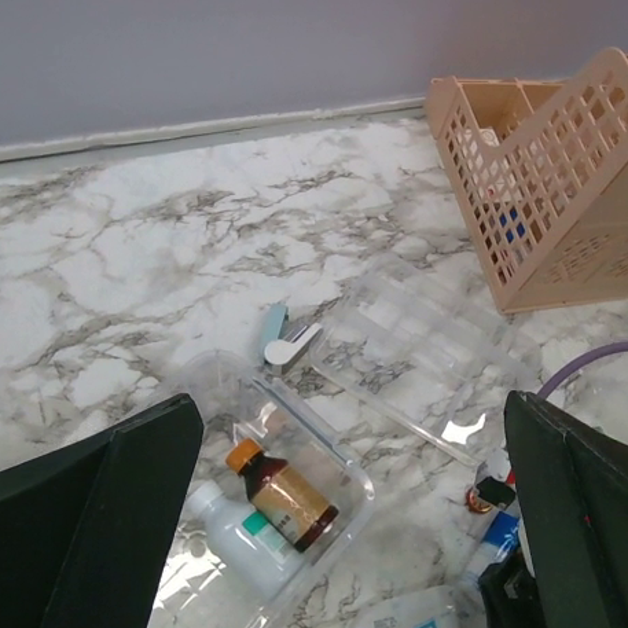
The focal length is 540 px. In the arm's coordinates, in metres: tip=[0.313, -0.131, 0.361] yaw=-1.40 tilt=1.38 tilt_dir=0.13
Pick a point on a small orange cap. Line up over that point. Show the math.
Small orange cap: at (245, 450)
Going straight down, the gripper lands at: (283, 547)
Offset right in the image: about -0.036 m
Offset up in the image: about 0.074 m
Image right, in the arm's axes = (cos(yaw), sin(yaw)) = (cos(-1.40), sin(-1.40)) = (0.170, -0.985)
Image up, in the arm's axes = (-sin(yaw), cos(yaw)) = (0.985, 0.170)
Move = offset right * image right + offset up * image up = -0.036 * (0.170, -0.985) + 0.074 * (0.985, 0.170) = (0.067, 0.048) m
New position = tip + move = (0.313, -0.131) + (0.067, 0.048) = (0.380, -0.083) m
Length of the move = sqrt(0.067^2 + 0.048^2) = 0.082 m
Already lined up (within 0.02 m)? 0.082 >= 0.02, so no
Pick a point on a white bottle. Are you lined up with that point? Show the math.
White bottle: at (242, 536)
Going straight down, the gripper lands at: (283, 547)
Offset right in the image: about -0.030 m
Offset up in the image: about 0.007 m
Image right, in the arm's axes = (cos(yaw), sin(yaw)) = (cos(-1.40), sin(-1.40)) = (0.170, -0.985)
Image up, in the arm's axes = (-sin(yaw), cos(yaw)) = (0.985, 0.170)
Move = offset right * image right + offset up * image up = -0.030 * (0.170, -0.985) + 0.007 * (0.985, 0.170) = (0.002, 0.031) m
New position = tip + move = (0.313, -0.131) + (0.002, 0.031) = (0.315, -0.100) m
Length of the move = sqrt(0.002^2 + 0.031^2) = 0.031 m
Lined up (within 0.02 m)? 0.031 >= 0.02, so no
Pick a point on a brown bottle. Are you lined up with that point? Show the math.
Brown bottle: at (285, 498)
Going straight down, the gripper lands at: (283, 547)
Offset right in the image: about -0.001 m
Offset up in the image: about 0.036 m
Image right, in the arm's axes = (cos(yaw), sin(yaw)) = (cos(-1.40), sin(-1.40)) = (0.170, -0.985)
Image up, in the arm's axes = (-sin(yaw), cos(yaw)) = (0.985, 0.170)
Move = offset right * image right + offset up * image up = -0.001 * (0.170, -0.985) + 0.036 * (0.985, 0.170) = (0.035, 0.007) m
New position = tip + move = (0.313, -0.131) + (0.035, 0.007) = (0.348, -0.124) m
Length of the move = sqrt(0.035^2 + 0.007^2) = 0.036 m
Lined up (within 0.02 m)? 0.036 >= 0.02, so no
